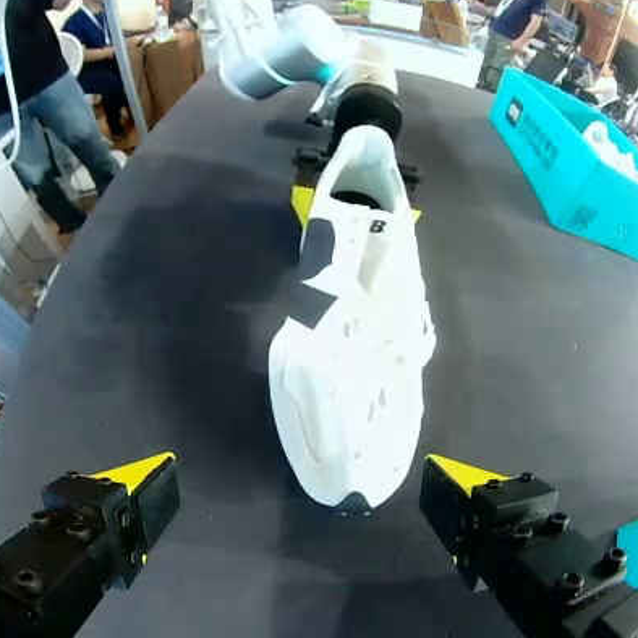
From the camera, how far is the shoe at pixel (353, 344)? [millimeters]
Close to 201 millimeters.
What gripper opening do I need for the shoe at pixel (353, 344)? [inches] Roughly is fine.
Just about 4 inches.
